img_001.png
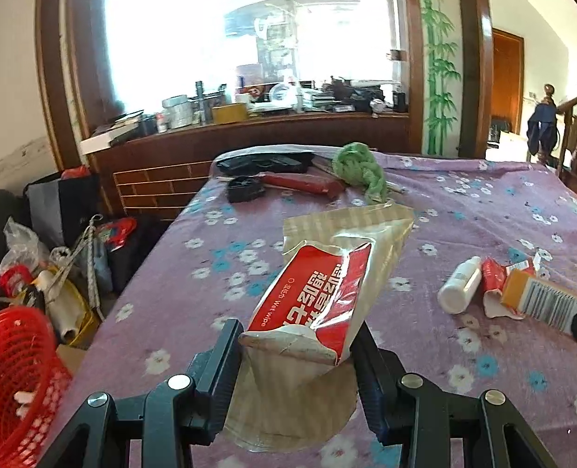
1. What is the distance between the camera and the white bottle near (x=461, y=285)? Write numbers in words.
Nine inches.
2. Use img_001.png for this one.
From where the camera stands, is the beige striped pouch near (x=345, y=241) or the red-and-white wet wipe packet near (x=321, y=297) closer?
The red-and-white wet wipe packet.
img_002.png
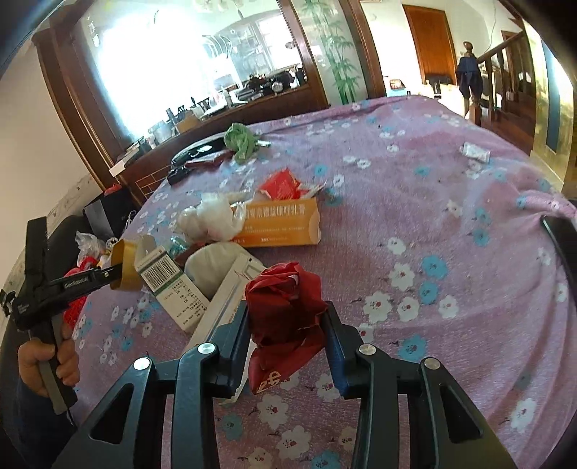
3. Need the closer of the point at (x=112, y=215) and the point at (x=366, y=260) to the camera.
The point at (x=366, y=260).
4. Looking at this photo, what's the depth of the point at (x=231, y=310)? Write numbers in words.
Six inches.
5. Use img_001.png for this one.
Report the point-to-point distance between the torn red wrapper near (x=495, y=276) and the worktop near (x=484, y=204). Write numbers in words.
Nine inches.
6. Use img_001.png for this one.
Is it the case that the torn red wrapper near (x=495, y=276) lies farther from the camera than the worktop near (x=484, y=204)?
No.
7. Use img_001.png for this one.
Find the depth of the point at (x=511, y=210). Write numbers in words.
Fifteen inches.
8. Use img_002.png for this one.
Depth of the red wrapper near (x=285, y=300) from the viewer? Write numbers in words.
Four inches.
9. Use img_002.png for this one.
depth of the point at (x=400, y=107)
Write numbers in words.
Seventeen inches.
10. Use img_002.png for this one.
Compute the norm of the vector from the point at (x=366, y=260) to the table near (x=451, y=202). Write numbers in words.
Five inches.
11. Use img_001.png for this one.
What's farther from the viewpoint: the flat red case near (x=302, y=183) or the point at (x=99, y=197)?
The point at (x=99, y=197).
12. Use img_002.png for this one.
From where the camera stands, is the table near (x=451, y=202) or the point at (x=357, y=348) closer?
The point at (x=357, y=348).
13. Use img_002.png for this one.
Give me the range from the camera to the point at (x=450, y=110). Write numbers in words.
Fourteen inches.
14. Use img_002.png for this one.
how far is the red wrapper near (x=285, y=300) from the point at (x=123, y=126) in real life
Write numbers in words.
Sixty-three inches.
